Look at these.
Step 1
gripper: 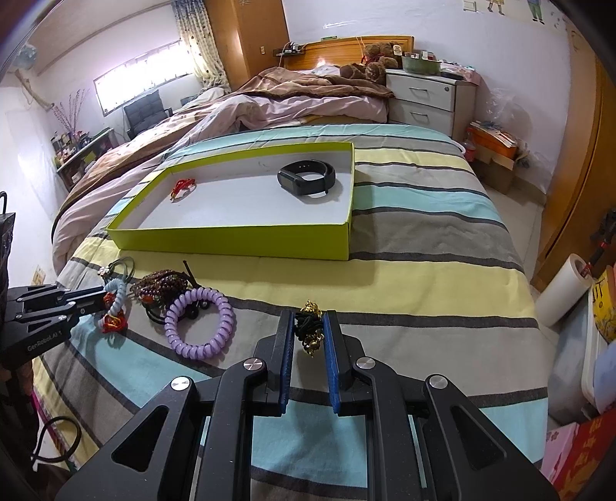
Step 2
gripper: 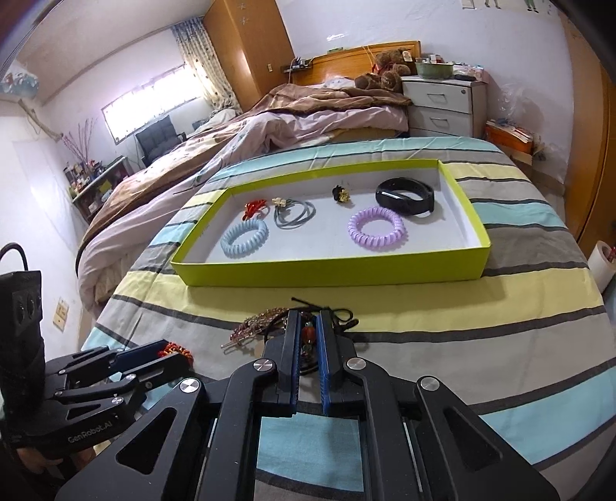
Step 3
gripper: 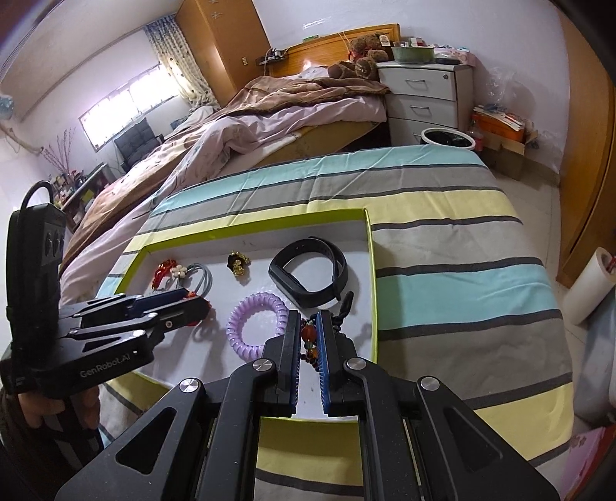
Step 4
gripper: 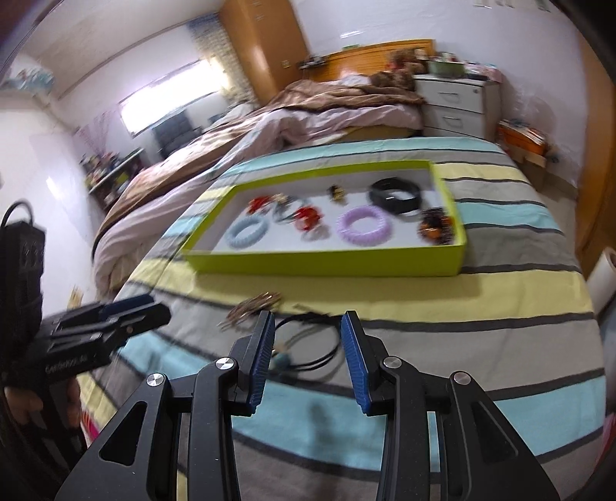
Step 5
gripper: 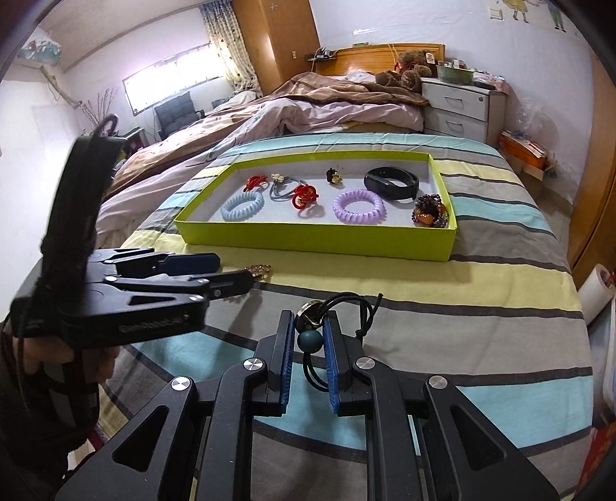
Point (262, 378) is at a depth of 7.5 centimeters.
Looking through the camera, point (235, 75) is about 214.2 centimeters away.
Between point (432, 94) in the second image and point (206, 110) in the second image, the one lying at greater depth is point (206, 110) in the second image.
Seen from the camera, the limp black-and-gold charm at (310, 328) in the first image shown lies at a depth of 12.0 centimeters.
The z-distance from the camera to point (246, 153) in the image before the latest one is 73.0 centimeters.
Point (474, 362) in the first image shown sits 10.3 centimeters from the camera.
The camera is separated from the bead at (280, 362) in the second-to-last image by 15.9 centimeters.
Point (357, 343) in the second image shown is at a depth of 14.6 centimeters.
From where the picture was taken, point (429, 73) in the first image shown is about 77.0 centimeters away.
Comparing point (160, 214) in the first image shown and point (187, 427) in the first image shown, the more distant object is point (160, 214) in the first image shown.
